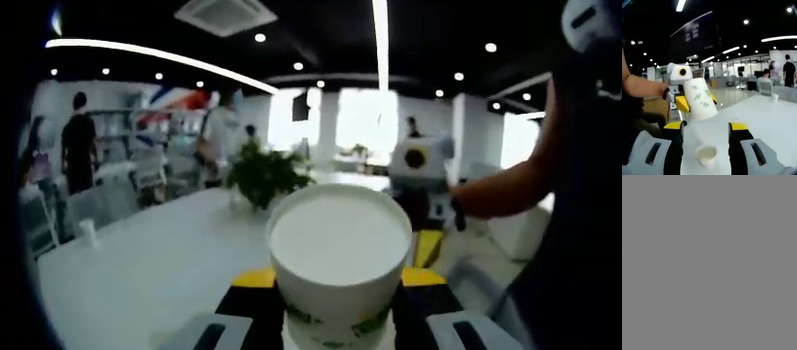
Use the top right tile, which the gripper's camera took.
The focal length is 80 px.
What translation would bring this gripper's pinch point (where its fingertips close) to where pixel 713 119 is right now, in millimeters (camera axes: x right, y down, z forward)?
(31, 191, 446)

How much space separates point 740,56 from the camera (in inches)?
205.12

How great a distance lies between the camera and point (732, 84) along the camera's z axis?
5694 mm

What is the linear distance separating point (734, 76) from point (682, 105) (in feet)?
19.248

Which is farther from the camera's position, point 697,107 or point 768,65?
point 768,65

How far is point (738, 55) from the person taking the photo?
5253 mm

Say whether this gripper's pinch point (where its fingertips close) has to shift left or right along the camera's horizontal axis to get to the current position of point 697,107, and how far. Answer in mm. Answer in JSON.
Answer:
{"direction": "left", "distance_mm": 25}

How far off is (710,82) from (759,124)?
5.398 metres

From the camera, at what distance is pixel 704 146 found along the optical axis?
0.722 ft

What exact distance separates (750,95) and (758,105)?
3.324m

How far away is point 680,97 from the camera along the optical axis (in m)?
0.154

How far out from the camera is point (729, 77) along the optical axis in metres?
5.686

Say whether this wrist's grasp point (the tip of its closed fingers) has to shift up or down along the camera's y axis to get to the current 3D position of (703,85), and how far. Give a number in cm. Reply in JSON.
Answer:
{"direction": "up", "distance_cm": 6.1}

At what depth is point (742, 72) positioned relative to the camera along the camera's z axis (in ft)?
13.959

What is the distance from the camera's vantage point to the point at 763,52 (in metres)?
3.879

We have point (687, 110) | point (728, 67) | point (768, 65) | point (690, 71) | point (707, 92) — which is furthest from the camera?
point (728, 67)

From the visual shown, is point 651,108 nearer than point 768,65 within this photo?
Yes

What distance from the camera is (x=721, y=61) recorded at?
5.675 metres

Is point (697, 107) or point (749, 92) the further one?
point (749, 92)

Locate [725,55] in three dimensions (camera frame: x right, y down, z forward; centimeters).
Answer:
(127.2, -243.0, 552.3)

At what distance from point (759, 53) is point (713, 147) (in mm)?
5882

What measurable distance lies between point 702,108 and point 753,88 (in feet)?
14.599

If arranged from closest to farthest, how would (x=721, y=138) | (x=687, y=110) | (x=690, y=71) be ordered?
(x=687, y=110), (x=690, y=71), (x=721, y=138)

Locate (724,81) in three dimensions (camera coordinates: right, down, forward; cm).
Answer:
(107.7, -43.8, 554.3)

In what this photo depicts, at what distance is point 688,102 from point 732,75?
5.841 metres

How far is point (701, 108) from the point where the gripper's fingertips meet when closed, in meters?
0.028

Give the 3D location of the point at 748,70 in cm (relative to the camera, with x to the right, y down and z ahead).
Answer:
(288.7, -126.8, 517.7)
